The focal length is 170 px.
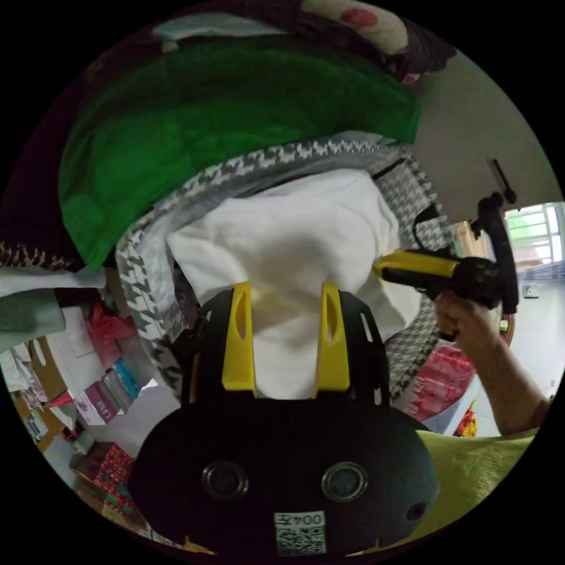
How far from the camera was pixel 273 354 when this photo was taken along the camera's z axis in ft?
0.496

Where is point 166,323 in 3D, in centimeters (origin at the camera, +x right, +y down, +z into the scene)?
(-8.1, 2.4, 9.5)

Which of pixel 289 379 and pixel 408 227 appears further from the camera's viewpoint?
pixel 408 227

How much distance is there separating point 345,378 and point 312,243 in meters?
0.128

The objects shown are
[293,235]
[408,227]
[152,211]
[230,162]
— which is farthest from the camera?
[408,227]

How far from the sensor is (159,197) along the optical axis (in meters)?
0.094

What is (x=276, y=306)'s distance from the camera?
0.150m

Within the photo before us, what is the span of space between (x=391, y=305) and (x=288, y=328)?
0.153 m

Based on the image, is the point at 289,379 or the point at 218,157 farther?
the point at 289,379

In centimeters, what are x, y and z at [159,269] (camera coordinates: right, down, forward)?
(-9.7, -1.4, 10.7)

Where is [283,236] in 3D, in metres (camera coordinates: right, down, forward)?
(-0.001, -0.048, 0.151)

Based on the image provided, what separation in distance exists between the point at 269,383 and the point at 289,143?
0.235 metres

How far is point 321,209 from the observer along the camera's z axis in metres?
0.166

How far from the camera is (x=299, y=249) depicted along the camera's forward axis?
0.156 m

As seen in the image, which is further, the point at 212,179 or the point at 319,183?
the point at 319,183

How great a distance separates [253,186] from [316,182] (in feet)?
0.260

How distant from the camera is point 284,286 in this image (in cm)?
15.3

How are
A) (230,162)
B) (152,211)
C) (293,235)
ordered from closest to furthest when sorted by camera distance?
1. (152,211)
2. (230,162)
3. (293,235)

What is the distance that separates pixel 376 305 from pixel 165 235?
243 mm

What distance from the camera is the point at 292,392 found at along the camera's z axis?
0.160 meters

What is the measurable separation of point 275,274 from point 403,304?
19.7 centimetres

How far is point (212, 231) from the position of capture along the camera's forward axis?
125 mm

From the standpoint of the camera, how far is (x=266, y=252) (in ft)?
0.478
